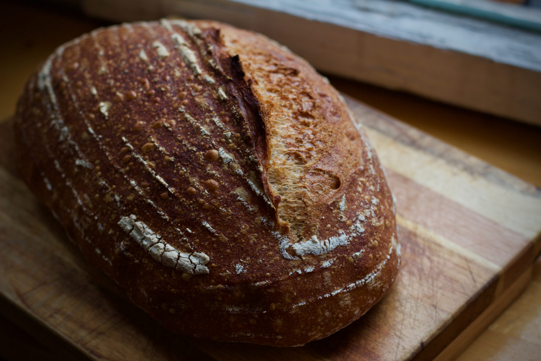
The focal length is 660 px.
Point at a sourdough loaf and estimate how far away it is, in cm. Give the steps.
Location: (212, 179)
Edge pixels: (39, 68), (385, 290)
Size in pixels = √((385 - 39)² + (290 - 68)²) = 411 px
Physical size ≈ 23.0 cm
Depth = focal length · physical size / size in pixels = 660 · 23.0 / 411 = 36.9 cm
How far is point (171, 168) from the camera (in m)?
0.363
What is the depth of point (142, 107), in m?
0.386
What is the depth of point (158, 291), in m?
0.353
